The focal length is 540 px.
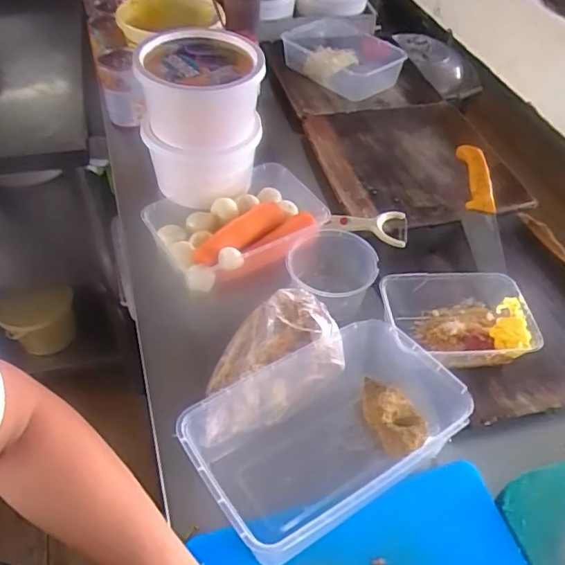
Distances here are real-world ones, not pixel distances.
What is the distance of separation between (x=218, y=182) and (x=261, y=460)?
1.253 feet

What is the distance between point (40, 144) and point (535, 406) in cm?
85.2

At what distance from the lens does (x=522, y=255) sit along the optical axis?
2.514 feet

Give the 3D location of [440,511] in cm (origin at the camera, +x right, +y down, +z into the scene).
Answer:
(15.4, 22.2, 52.1)

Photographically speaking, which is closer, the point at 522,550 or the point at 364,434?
the point at 522,550

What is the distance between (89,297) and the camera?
4.477 ft

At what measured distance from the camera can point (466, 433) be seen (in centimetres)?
59.4

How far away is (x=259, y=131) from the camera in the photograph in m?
0.756

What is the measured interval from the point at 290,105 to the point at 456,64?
126.3 centimetres

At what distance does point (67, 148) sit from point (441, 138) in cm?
64.4

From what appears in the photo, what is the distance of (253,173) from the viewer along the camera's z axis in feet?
2.657

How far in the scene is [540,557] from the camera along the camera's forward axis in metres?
0.491

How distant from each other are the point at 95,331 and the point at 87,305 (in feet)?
0.234

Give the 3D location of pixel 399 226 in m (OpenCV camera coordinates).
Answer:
(0.173, -0.082, 0.790)

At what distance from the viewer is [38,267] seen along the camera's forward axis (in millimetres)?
1164

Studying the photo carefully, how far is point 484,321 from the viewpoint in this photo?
0.675 metres

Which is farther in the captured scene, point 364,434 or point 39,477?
point 364,434

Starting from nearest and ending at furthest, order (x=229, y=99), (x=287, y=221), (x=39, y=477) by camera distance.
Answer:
1. (x=39, y=477)
2. (x=229, y=99)
3. (x=287, y=221)

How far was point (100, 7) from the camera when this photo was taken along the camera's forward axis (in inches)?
39.00

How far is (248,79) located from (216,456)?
45.8cm

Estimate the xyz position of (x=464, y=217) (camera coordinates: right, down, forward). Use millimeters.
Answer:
(271, -97, 797)

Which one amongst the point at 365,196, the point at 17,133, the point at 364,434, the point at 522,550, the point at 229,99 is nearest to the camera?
the point at 522,550

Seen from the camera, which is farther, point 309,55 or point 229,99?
point 309,55
